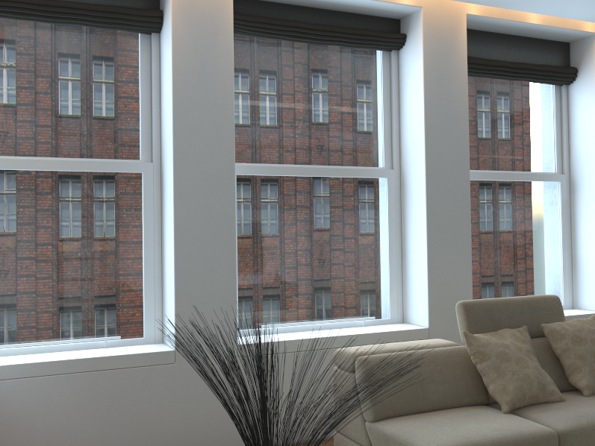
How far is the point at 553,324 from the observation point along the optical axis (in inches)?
162

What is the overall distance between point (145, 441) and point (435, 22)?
3484mm

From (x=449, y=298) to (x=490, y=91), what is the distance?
6.07ft

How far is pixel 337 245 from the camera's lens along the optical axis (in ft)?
15.9

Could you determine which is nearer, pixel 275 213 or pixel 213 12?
pixel 213 12

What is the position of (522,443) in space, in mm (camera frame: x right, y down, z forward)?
(1082, 1062, 3204)

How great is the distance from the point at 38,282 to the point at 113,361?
2.26 feet

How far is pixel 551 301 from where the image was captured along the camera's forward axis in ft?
14.0

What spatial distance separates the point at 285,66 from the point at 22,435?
9.59 feet

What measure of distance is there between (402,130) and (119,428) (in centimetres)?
290

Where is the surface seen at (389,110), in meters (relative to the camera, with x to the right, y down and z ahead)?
(0.71, -0.87, 5.09)

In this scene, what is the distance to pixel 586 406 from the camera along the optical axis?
3.65m

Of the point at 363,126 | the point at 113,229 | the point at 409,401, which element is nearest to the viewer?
the point at 409,401

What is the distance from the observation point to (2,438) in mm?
3615

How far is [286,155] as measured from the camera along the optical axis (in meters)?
4.74

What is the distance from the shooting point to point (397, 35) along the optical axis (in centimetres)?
495

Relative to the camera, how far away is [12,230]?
13.0 feet

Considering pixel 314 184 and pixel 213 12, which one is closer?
pixel 213 12

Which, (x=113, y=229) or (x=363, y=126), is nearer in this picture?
(x=113, y=229)

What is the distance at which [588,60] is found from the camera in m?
5.59

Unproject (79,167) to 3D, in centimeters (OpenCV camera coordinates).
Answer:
(-136, -35, 412)

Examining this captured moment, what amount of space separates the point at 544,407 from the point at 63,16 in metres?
3.61

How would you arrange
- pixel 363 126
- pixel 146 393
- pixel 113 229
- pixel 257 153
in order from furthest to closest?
pixel 363 126 → pixel 257 153 → pixel 113 229 → pixel 146 393
